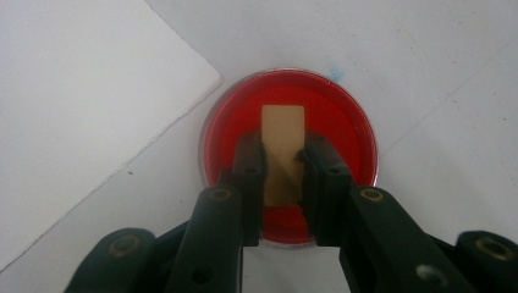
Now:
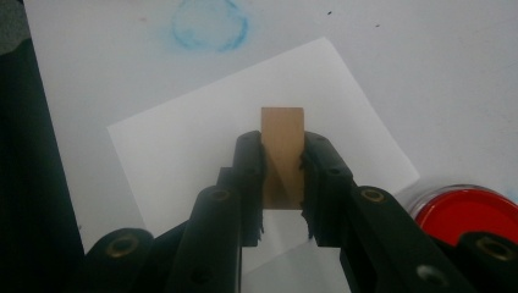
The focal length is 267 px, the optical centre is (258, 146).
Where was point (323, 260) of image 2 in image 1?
[126, 199]
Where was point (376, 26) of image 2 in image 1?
out of view
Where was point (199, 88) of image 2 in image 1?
out of view
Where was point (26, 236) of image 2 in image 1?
out of view
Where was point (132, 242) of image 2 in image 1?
on the gripper
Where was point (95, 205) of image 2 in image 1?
out of view
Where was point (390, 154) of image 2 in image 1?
[190, 61]
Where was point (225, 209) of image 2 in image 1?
on the gripper
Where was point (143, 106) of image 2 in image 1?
out of view
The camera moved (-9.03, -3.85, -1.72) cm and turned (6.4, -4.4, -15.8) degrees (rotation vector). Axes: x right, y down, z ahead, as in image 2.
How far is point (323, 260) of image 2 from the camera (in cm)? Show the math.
In image 1: (126, 199)
Lens distortion: small
Corrected for the turn = (126, 199) rotated by (-6.4, 4.4, 15.8) degrees = (135, 193)
Disparity in x = 135 - 323 = -188 px
Pixels from centre = 135 - 258 = -123 px
Depth = (focal length · move right - pixels from centre · move ahead) / disparity = (267 · (-9.03) - (-123) · (-1.72)) / (-188) = (-2411.01 - 211.56) / (-188) = -2622.57 / (-188) = 13.9 cm
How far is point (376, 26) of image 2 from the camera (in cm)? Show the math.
In image 1: out of view, so can't triangulate
Depth by eye ≈ 18.0 cm
